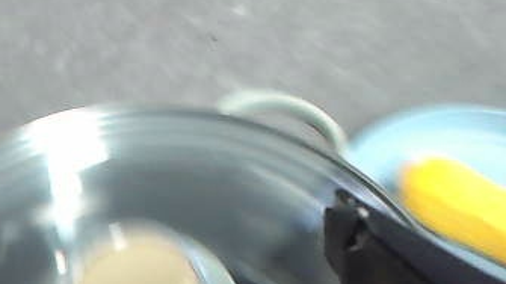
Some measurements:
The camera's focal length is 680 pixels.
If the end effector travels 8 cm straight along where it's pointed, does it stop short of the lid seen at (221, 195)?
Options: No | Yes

Yes

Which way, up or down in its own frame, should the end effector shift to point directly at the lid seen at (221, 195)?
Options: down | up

down

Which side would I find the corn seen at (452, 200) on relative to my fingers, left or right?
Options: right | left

right

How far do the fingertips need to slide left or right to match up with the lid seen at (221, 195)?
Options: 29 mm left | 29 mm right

29 mm right

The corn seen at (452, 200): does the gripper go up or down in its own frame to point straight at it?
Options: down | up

down

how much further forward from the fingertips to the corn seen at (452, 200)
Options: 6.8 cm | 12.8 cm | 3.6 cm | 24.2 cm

24.2 cm

